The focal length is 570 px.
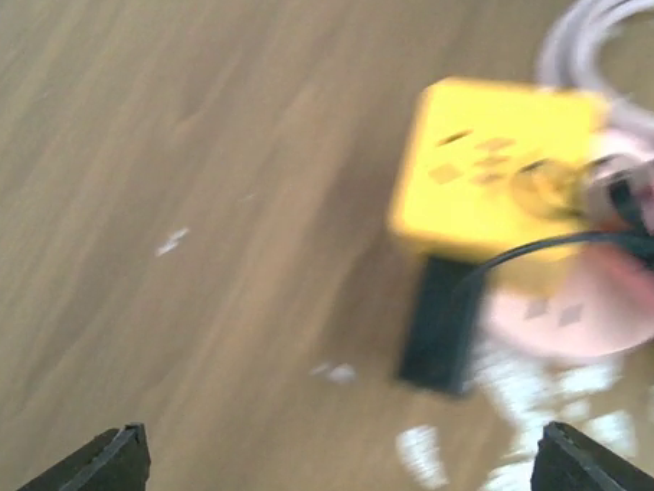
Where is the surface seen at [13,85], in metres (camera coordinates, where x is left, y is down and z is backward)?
(0.220, -0.112, -0.400)

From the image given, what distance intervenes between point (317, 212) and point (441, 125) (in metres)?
0.114

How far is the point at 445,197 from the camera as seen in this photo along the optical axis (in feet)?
0.623

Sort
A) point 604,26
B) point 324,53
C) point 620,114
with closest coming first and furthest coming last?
point 620,114
point 604,26
point 324,53

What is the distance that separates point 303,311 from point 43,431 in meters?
0.159

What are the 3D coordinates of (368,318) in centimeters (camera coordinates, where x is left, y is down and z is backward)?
(-2.0, 3.6, -27.5)

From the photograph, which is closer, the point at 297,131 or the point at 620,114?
the point at 620,114

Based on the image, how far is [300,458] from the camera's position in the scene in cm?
26.2

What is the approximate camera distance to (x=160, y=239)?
12.72 inches

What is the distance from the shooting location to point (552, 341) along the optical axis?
22.4 centimetres

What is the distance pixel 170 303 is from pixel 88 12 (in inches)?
9.13

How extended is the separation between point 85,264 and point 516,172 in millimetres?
254

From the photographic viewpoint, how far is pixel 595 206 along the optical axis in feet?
0.558

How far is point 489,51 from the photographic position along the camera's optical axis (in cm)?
30.2

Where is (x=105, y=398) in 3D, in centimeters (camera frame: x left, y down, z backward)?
(11.8, 8.2, -30.1)

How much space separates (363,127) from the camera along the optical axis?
1.013ft

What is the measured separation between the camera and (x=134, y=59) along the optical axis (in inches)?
14.71

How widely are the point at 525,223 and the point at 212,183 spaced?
0.198 m

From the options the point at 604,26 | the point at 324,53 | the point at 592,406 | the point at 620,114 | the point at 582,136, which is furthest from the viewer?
the point at 324,53

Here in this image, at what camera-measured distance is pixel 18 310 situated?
336 millimetres

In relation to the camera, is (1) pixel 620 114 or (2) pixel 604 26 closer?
(1) pixel 620 114

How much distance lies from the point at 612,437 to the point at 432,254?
0.115 metres

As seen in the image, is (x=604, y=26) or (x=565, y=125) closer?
(x=565, y=125)
